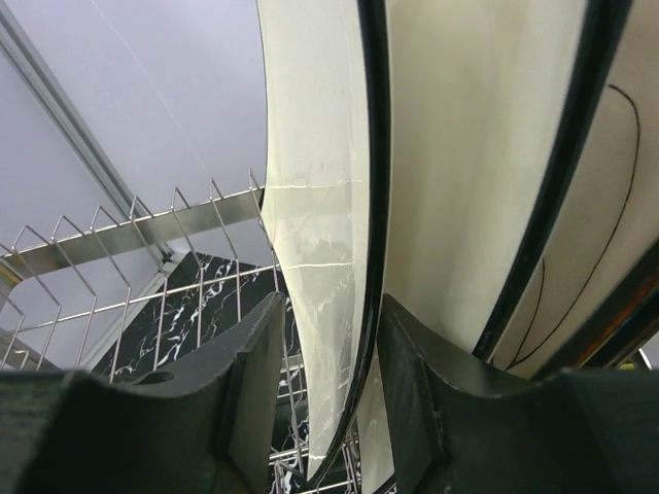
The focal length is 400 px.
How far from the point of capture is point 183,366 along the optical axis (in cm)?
8.2

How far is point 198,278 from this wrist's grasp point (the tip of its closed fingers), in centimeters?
69.1

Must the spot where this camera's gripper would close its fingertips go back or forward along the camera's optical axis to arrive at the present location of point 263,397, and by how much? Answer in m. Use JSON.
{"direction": "back", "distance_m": 0.045}

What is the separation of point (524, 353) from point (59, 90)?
2.415 feet

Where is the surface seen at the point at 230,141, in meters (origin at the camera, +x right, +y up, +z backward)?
(-0.142, 0.151, -0.554)

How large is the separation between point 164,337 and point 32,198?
0.30m

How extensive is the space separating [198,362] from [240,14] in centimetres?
43.2

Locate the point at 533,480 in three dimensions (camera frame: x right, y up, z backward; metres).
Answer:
(0.020, -0.023, -0.040)

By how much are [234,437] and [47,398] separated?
48 mm

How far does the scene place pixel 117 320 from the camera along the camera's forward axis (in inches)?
29.55

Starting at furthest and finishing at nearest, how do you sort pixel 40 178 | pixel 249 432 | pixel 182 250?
pixel 182 250 → pixel 40 178 → pixel 249 432

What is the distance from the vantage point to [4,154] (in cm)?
58.1

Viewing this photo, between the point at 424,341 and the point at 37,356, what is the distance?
1.240ft

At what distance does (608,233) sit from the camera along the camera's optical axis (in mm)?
95

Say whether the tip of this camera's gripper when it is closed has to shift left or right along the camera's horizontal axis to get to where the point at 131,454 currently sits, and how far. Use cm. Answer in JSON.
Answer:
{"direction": "left", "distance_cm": 2.1}

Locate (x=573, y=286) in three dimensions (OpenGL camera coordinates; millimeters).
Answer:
(63, -9, -106)

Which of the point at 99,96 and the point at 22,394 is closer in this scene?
the point at 22,394

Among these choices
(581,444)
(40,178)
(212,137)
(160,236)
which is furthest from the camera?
(40,178)

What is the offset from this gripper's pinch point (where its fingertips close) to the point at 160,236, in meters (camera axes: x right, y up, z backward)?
(-0.140, 0.032, -0.178)

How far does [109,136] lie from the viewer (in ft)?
2.14

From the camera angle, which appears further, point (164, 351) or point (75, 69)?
point (164, 351)

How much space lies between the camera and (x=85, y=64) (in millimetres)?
552

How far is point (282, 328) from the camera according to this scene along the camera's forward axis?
5.56 inches

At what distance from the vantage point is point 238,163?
0.58m

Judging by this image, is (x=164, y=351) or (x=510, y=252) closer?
(x=510, y=252)

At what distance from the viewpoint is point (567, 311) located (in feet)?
0.35

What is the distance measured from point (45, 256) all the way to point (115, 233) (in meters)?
0.06
